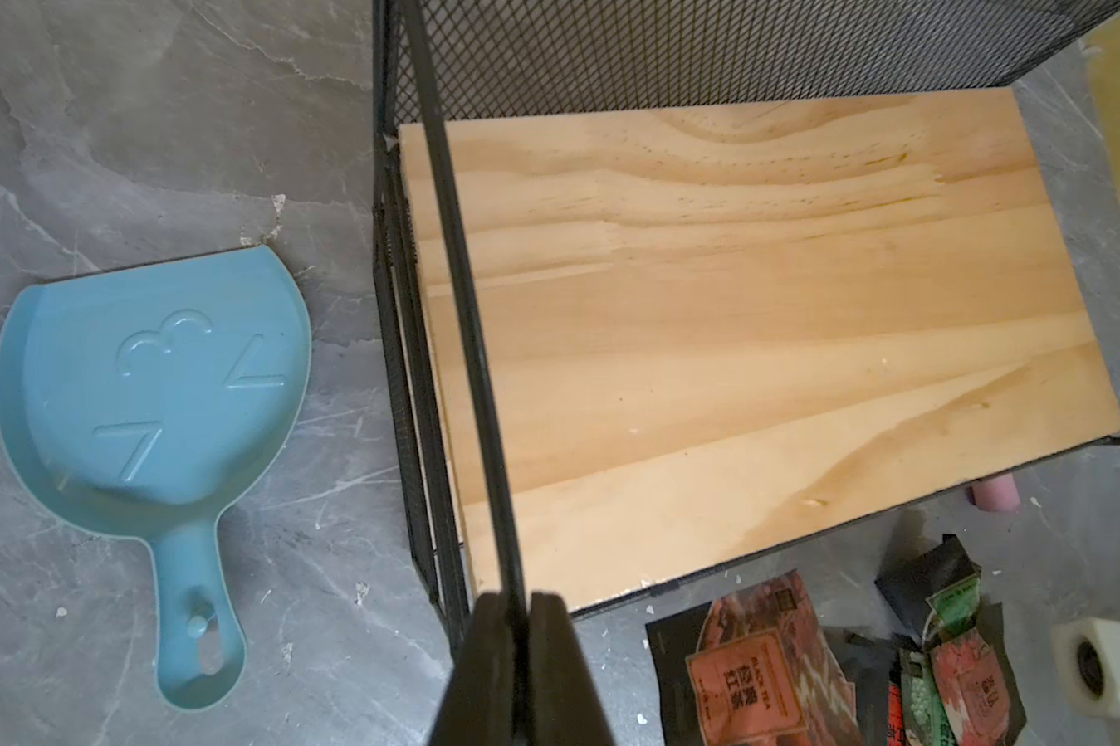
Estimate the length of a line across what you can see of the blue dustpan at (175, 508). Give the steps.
True span ≈ 20.4 cm
Edges: (134, 269), (210, 704)
Span in pixels = √((210 − 134)² + (704 − 269)²) = 442 px
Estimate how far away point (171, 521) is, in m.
0.27
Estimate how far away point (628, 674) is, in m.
0.33
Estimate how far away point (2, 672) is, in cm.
25.9
